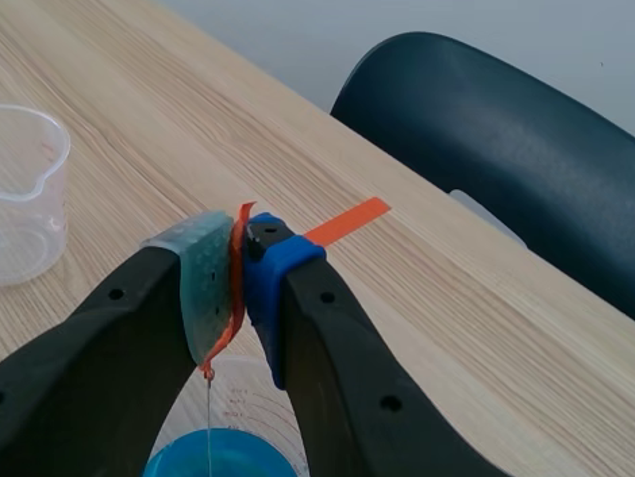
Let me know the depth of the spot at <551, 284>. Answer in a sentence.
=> The camera sees the spot at <551, 284> at a depth of 42.8 centimetres.
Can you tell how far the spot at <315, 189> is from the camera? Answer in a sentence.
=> Measured from the camera, the spot at <315, 189> is 45.5 centimetres away.
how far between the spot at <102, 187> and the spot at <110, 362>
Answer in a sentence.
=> Between the spot at <102, 187> and the spot at <110, 362>, the distance is 36.1 centimetres.
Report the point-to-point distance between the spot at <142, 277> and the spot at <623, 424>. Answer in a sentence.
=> A straight line from the spot at <142, 277> to the spot at <623, 424> would be 35.6 centimetres long.
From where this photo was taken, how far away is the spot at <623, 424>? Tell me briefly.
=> The spot at <623, 424> sits 34.5 centimetres from the camera.
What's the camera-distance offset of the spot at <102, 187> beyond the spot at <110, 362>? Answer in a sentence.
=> Along the depth axis, the spot at <102, 187> lies beyond the spot at <110, 362> by 32.8 centimetres.
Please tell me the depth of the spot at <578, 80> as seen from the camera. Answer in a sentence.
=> The spot at <578, 80> appears at a camera distance of 100.0 centimetres.
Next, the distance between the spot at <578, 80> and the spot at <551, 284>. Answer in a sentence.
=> Measured in 3D, the distance from the spot at <578, 80> to the spot at <551, 284> is 72.8 centimetres.
